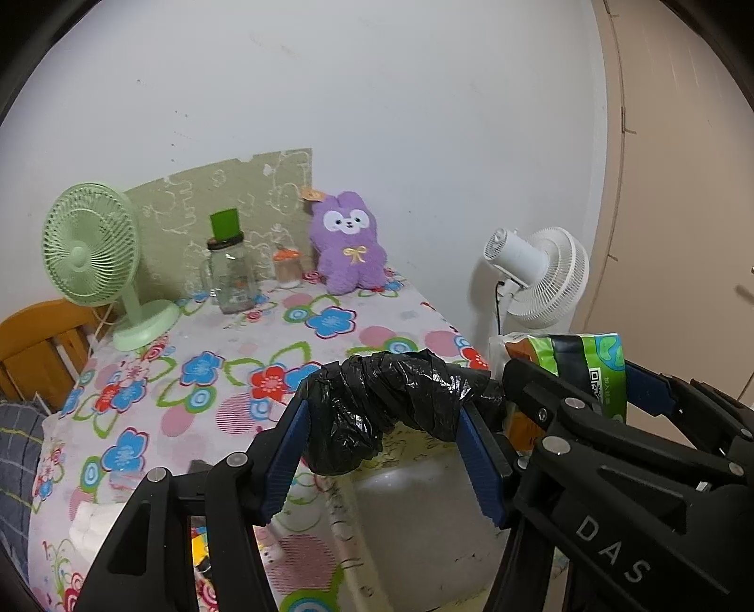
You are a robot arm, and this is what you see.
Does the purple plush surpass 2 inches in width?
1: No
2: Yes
2
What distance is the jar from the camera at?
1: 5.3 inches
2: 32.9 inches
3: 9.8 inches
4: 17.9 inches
4
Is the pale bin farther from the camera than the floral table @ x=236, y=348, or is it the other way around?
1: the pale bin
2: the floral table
2
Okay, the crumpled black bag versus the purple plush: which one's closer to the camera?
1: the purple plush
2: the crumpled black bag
2
